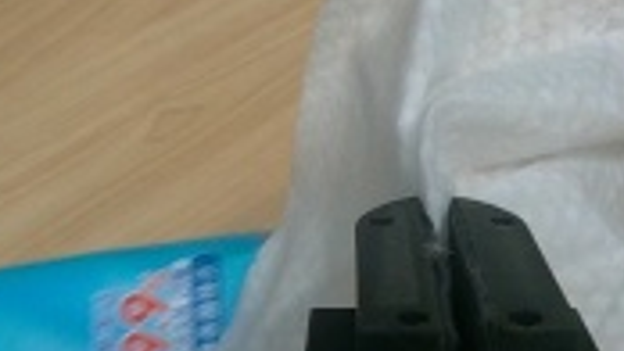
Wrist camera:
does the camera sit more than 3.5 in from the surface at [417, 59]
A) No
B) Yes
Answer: B)
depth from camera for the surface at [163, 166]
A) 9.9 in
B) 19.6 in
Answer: A)
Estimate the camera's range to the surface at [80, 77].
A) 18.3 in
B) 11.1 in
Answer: B)
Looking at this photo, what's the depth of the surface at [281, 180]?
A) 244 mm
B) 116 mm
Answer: A)
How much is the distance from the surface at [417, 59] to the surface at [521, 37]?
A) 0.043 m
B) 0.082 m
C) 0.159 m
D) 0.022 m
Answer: D)
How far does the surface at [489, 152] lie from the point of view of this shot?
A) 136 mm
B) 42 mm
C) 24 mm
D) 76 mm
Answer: A)
